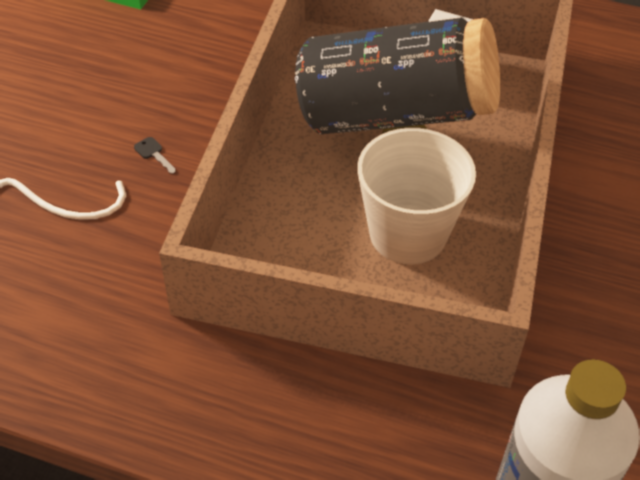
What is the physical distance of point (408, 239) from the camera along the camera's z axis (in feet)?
2.436

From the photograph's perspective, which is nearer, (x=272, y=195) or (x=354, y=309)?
(x=354, y=309)

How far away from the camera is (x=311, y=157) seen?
0.851m

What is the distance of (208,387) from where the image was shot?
0.706 metres

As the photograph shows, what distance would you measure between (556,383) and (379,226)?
223 mm

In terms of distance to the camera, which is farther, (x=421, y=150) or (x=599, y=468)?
(x=421, y=150)

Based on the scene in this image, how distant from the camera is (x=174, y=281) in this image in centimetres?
71.0

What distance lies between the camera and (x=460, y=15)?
922mm

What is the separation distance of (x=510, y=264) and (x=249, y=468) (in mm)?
266

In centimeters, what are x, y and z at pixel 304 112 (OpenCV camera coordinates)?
(-1.3, -10.4, 79.4)

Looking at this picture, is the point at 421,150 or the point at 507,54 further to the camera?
the point at 507,54

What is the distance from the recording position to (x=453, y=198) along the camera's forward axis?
773mm

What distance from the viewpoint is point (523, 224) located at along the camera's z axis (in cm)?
75.7

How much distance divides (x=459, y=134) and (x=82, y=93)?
0.348 m

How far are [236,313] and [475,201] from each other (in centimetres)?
23.3

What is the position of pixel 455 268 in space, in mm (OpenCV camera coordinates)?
(107, 23, 774)

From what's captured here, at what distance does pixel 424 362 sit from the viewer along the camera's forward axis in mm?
711

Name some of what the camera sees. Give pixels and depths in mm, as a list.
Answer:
- key [153,151]: 853 mm
- jar [399,76]: 755 mm
